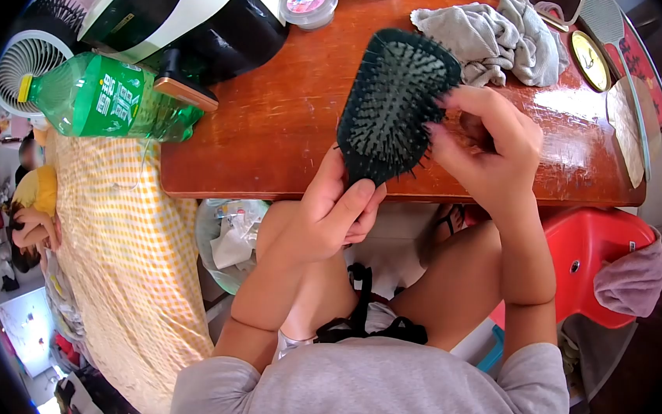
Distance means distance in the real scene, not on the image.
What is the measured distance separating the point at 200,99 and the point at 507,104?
0.353m

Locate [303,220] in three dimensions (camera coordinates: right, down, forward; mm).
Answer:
(-23, 11, 199)

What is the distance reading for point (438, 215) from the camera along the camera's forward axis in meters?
0.679

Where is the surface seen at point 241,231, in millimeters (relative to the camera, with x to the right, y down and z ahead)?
(-231, 65, 592)

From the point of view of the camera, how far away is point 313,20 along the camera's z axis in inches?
10.48

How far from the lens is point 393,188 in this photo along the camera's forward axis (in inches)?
12.14

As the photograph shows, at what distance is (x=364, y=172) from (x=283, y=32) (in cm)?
29.2

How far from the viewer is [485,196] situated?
149 millimetres

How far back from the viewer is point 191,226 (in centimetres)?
56.8

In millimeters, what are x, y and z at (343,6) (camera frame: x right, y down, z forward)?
(17, -321, 285)

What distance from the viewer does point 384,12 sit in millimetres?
269

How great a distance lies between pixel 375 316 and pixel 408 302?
7.4cm

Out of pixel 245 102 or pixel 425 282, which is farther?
pixel 425 282

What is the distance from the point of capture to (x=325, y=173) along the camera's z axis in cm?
18.9

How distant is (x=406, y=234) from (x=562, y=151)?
1.806 feet

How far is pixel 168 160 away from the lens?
379 mm

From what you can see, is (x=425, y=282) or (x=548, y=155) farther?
(x=425, y=282)

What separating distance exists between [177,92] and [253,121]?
0.418ft

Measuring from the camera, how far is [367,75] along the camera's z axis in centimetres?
13.6

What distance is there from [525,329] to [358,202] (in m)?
0.263
